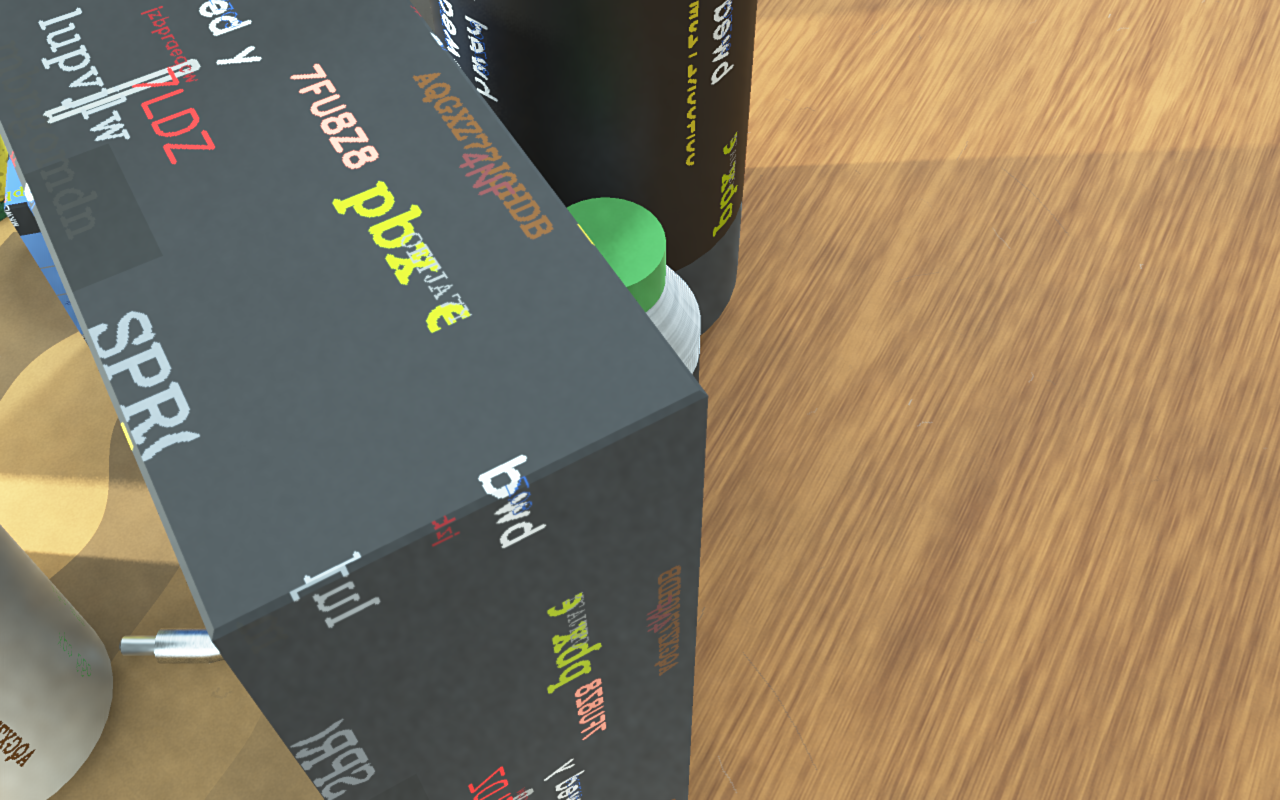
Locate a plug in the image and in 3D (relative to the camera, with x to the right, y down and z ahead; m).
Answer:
(173,646), at (-0.127, 0.067, 0.342)

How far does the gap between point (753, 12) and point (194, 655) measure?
0.751 ft

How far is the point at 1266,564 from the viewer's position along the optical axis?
36.2cm

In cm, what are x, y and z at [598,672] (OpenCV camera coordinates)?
(-0.7, 4.3, 20.0)

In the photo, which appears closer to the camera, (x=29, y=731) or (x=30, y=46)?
(x=30, y=46)

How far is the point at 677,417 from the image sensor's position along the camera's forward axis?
153 millimetres

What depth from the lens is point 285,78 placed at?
0.187 meters

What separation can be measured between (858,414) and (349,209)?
250 millimetres

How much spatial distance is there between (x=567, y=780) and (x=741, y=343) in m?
0.206

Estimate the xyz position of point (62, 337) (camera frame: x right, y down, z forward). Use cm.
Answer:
(-19.1, -2.1, 41.6)

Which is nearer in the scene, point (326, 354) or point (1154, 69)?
point (326, 354)

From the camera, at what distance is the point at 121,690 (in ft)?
1.132

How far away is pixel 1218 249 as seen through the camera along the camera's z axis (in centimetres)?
43.1

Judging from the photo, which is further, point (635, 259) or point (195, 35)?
point (635, 259)

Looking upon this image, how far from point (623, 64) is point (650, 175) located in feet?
0.131

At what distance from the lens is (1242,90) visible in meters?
0.476

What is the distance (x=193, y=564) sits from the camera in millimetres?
140

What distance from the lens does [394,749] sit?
18.1 cm
